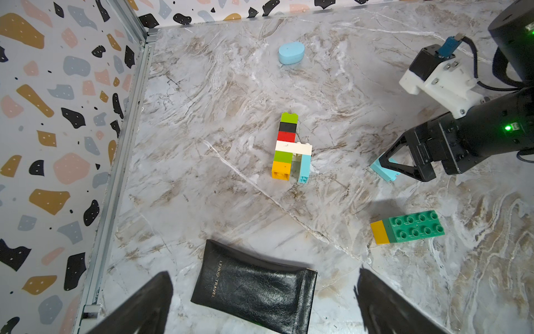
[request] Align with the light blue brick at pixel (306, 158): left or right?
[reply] right
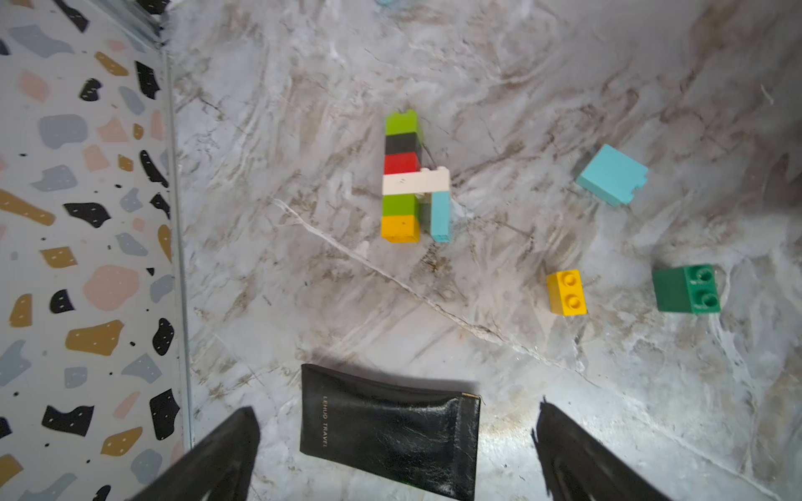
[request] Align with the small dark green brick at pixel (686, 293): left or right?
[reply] right
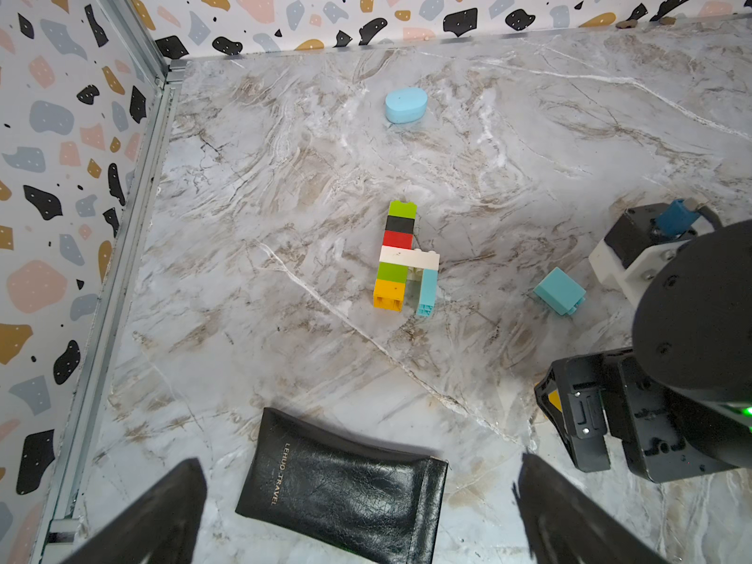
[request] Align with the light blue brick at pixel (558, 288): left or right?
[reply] right
